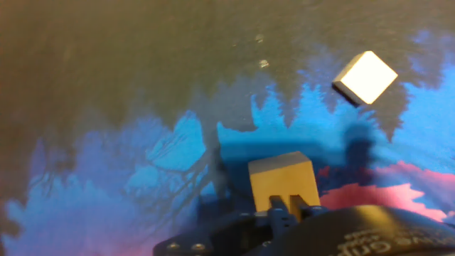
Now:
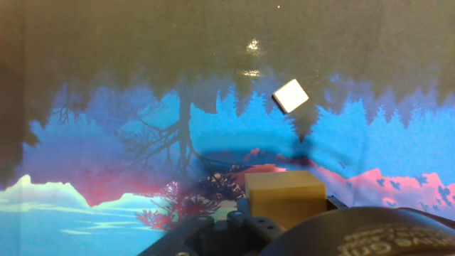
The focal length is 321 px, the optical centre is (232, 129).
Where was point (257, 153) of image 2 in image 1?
[328, 173]
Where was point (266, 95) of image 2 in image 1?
[324, 86]
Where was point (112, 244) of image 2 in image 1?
out of view
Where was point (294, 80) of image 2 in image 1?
[368, 53]
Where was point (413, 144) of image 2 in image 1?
out of view
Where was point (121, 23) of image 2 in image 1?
[94, 35]
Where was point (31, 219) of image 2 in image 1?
out of view
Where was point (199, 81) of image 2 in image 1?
[222, 90]
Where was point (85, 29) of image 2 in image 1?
[47, 56]
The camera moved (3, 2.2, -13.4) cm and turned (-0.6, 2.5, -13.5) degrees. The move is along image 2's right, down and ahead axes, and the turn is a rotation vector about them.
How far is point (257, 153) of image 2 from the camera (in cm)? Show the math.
In image 1: (328, 173)
Lens distortion: small
Corrected for the turn = (328, 173) rotated by (0.6, -2.5, 13.5) degrees = (301, 188)
Parallax in x = 301 - 257 = 44 px
Pixels from centre = 301 - 232 = 69 px
Depth = (focal length * move right - pixels from centre * move ahead) / parallax = (321 * 3 - 69 * (-13.4)) / 44 = (963 - (-924.6)) / 44 = 1887.6 / 44 = 42.9 cm
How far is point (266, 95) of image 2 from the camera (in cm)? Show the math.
In image 1: (324, 86)
Lens distortion: small
Corrected for the turn = (324, 86) rotated by (0.6, -2.5, 13.5) degrees = (317, 104)
Parallax in x = 317 - 266 = 51 px
Pixels from centre = 317 - 232 = 85 px
Depth = (focal length * move right - pixels from centre * move ahead) / parallax = (321 * 3 - 85 * (-13.4)) / 51 = (963 - (-1139)) / 51 = 2102 / 51 = 41.2 cm
